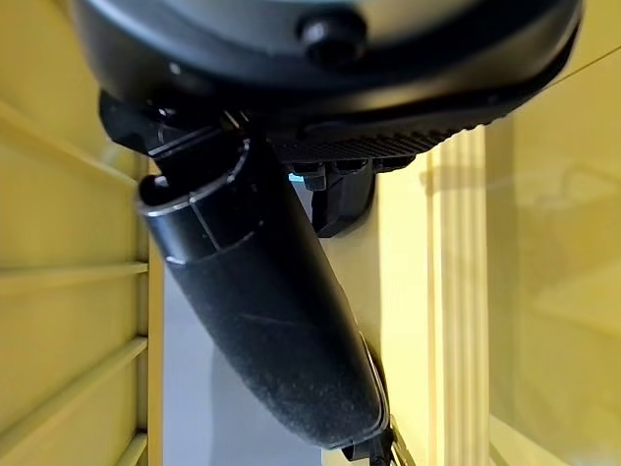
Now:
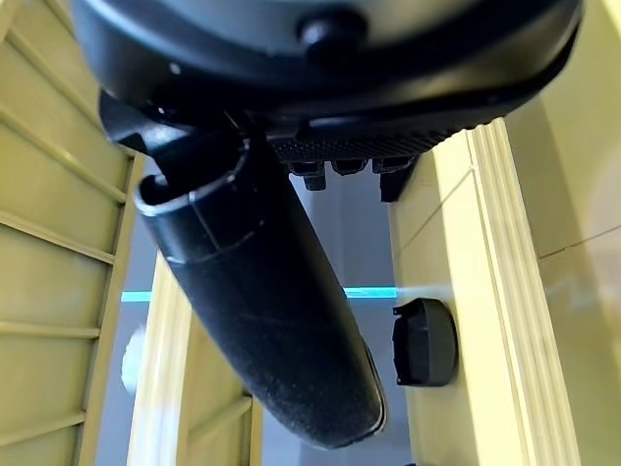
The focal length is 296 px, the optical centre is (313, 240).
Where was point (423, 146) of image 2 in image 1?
on the gripper
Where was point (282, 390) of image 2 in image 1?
on the gripper
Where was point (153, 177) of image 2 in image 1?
on the gripper
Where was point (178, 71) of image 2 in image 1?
on the gripper
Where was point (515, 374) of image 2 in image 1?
[434, 184]
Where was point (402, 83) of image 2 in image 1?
on the gripper
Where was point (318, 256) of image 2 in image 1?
on the gripper
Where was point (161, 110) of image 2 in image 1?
on the gripper
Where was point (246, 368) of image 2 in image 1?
on the gripper
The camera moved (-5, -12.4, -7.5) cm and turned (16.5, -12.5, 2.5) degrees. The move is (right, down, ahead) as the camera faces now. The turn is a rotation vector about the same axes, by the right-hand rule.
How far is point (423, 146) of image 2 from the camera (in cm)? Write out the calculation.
In image 1: it moves with the camera, so can't triangulate
Depth by eye ≈ 7.8 cm
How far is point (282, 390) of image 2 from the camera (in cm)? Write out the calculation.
In image 1: it moves with the camera, so can't triangulate
Depth by eye ≈ 7.3 cm
